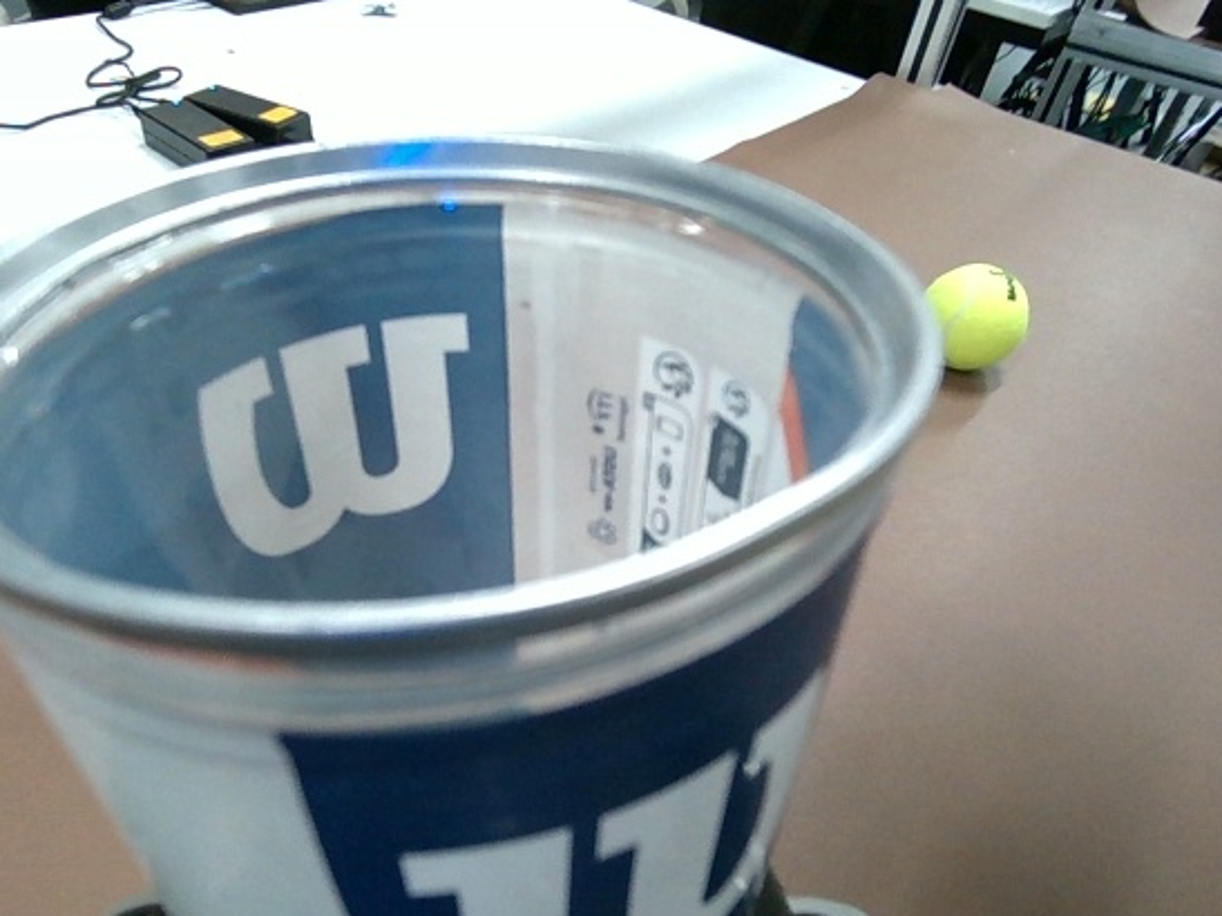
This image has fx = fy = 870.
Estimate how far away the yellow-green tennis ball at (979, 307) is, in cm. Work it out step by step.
Actual span ≈ 6.6 cm
Endpoints: (968, 264), (995, 363)
Span in the image = sqrt((995 - 968)^2 + (363 - 264)^2) = 103 px
Distance from the camera = focal length * actual span / span in the image = 870 * 6.6 / 103 = 55.7 cm
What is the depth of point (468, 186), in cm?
12.0
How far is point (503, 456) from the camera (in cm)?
14.2
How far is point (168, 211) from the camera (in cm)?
10.7
